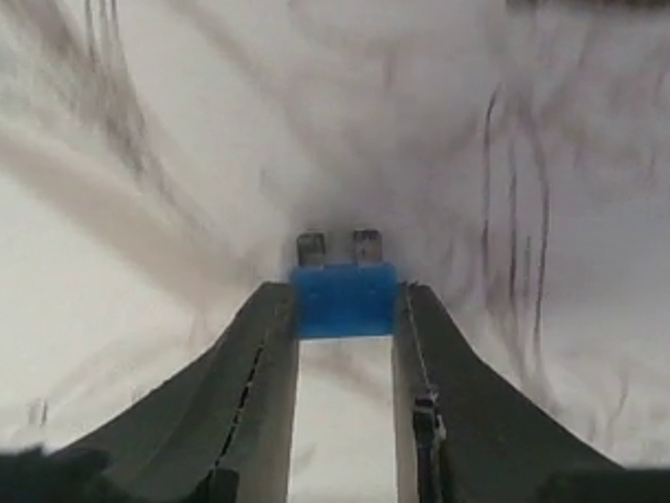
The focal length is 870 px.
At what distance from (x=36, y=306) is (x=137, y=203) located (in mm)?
29

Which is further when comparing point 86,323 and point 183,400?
point 86,323

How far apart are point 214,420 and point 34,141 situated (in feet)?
0.26

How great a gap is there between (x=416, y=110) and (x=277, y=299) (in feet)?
0.13

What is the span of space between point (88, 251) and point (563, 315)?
85 mm

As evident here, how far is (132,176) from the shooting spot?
148 mm

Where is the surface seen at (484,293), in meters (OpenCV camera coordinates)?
(0.027, 0.007, 0.154)

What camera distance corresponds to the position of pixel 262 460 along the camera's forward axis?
0.287ft

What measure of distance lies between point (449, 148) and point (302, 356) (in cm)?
4.8

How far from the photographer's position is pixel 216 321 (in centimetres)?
15.9

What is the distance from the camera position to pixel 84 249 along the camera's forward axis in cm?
15.4

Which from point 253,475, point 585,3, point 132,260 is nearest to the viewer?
point 253,475

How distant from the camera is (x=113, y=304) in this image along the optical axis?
0.519 ft

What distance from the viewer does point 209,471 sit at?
0.236 feet

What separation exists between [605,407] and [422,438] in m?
0.09

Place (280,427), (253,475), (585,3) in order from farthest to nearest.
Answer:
(585,3) > (280,427) > (253,475)

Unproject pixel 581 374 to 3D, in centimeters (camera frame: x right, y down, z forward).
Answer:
(4.5, 2.3, 16.0)

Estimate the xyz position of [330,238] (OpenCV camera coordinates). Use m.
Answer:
(-0.001, -0.002, 0.151)

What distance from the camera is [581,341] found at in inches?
6.18

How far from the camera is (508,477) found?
71mm

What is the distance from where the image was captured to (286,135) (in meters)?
0.14

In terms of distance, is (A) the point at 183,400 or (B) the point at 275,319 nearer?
(A) the point at 183,400

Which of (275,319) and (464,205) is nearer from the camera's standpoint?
(275,319)
